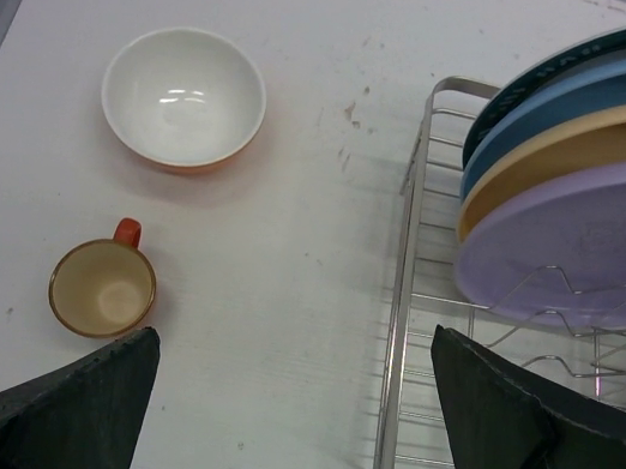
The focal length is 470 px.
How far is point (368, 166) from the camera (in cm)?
40.8
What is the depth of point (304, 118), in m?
0.409
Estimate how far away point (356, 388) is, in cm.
35.8
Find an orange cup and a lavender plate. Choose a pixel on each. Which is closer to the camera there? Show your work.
Orange cup: pixel (102, 284), depth: about 33.3 cm
Lavender plate: pixel (593, 246), depth: about 30.1 cm
Comparison: 30.1 < 33.3
Answer: lavender plate
